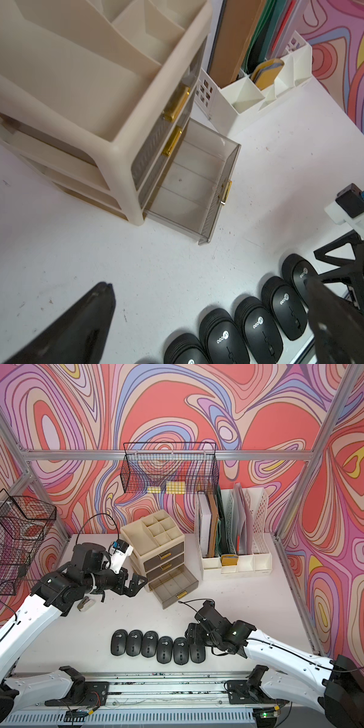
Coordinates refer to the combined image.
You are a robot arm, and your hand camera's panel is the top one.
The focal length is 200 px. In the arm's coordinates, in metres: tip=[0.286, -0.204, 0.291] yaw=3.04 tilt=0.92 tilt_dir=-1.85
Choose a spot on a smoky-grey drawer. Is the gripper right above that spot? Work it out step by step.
Smoky-grey drawer: at (192, 183)
Where the gripper would land: (169, 284)
Offset right in the picture ≈ 0.033 m
Offset up in the picture ≈ 0.174 m
Picture right, in the arm's axes = (cos(yaw), sin(yaw)) = (cos(3.04), sin(3.04)) = (-0.995, 0.101)
Picture up, in the arm's axes = (-sin(yaw), cos(yaw)) = (-0.101, -0.995)
Move = offset right * picture right + offset up * picture up = 0.033 * (-0.995, 0.101) + 0.174 * (-0.101, -0.995) = (-0.050, -0.170) m
Goal = tip + move = (0.286, -0.204) + (-0.050, -0.170) = (0.236, -0.374) m
Distance to move = sqrt((-0.050)^2 + (-0.170)^2) = 0.177 m
Lined up (within 0.02 m)? 0.177 >= 0.02, so no
